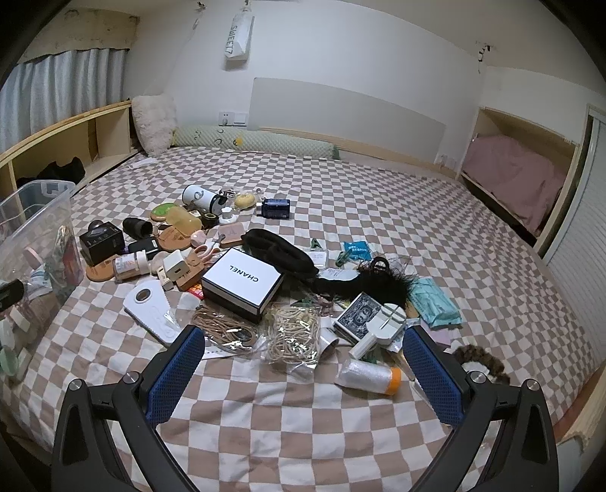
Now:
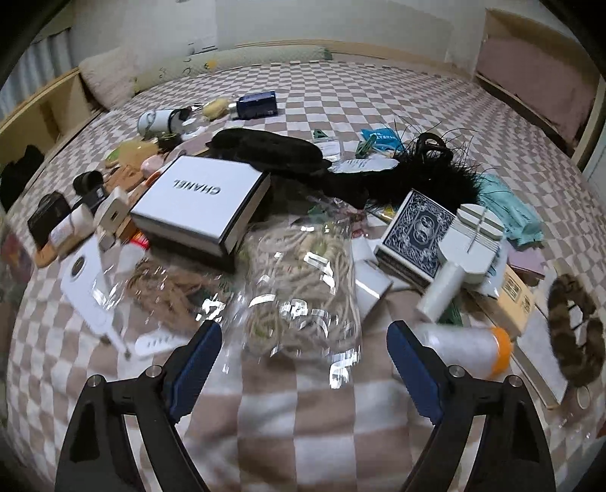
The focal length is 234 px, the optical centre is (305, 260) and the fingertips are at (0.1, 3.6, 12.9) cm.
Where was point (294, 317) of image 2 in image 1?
[291, 345]
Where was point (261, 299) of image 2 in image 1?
[278, 336]
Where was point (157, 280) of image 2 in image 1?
[212, 319]
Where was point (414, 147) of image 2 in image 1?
[368, 266]
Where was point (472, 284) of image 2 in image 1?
[383, 344]
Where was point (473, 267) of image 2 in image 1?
[382, 335]
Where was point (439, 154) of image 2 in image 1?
[383, 272]
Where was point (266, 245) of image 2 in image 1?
[281, 314]
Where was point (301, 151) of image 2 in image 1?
[303, 266]
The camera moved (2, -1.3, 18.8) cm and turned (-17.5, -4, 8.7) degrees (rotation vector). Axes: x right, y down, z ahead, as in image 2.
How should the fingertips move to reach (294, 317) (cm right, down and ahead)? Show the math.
Same point in image 1: (291, 345)
Lens distortion: too large to triangulate
Depth ≈ 12.9 cm
Right of the camera = (x − centre x) × depth ÷ focal length = (294 − 305) × 12.9 ÷ 234 = -0.6 cm
Down from the camera = (y − centre y) × depth ÷ focal length = (317 − 260) × 12.9 ÷ 234 = 3.1 cm
Offset = (right, down, depth) − fingertips = (-0.6, 3.1, 12.9) − (0.1, 3.6, 12.9) = (-0.7, -0.5, 0.0) cm
Between the fingers? yes
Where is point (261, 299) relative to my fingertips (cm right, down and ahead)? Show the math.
Same point in image 1: (278, 336)
Lens distortion: small
Without the rotation = (278, 336) rotated by (17.5, 4, -8.7) degrees = (301, 264)
Parallax in x = 301 − 261 = 40 px
Pixels from centre = 301 − 305 = -4 px
Depth = (focal length × move right − pixels from centre × move ahead) ÷ parallax = (234 × 2 − (-4) × 18.8) ÷ 40 = (468 − (-75.2)) ÷ 40 = 543.2 ÷ 40 = 13.6 cm
Right of the camera = (x − centre x) × depth ÷ focal length = (261 − 305) × 13.6 ÷ 234 = -2.6 cm
Down from the camera = (y − centre y) × depth ÷ focal length = (299 − 260) × 13.6 ÷ 234 = 2.3 cm
Offset = (right, down, depth) − fingertips = (-2.6, 2.3, 13.6) − (0.1, 3.6, 12.9) = (-2.7, -1.3, 0.7) cm
Between the fingers? maybe
